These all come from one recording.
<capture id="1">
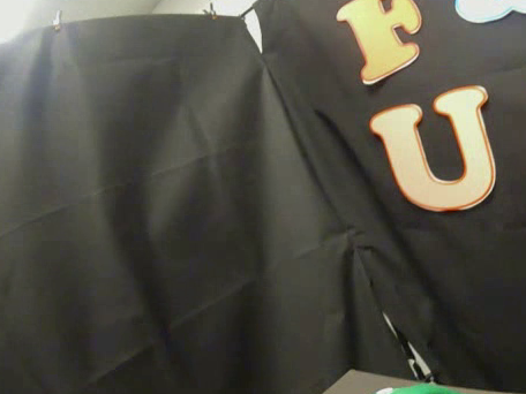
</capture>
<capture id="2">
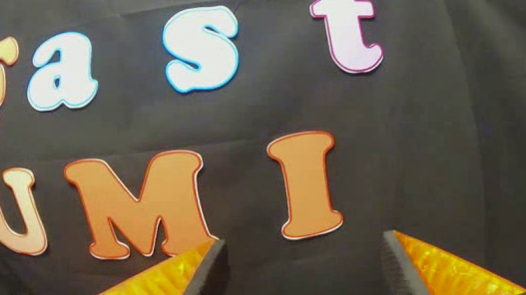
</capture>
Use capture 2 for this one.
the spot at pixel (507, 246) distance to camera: 80.2 centimeters
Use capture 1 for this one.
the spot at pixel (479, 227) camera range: 77.2 centimeters
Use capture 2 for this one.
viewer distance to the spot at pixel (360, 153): 84.8 centimeters
